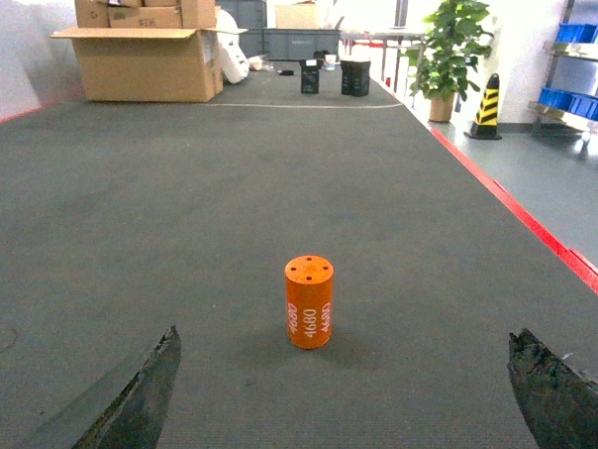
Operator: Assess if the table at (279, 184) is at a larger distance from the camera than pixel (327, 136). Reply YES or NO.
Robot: NO
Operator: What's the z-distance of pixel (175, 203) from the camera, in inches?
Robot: Roughly 26.6 inches
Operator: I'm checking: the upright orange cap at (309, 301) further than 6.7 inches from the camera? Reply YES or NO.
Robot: YES
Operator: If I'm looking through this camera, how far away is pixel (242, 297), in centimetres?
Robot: Roughly 44.2 centimetres
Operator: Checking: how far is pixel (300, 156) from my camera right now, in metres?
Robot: Roughly 0.915 metres
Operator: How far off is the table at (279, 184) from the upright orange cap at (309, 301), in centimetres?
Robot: Roughly 43.8 centimetres
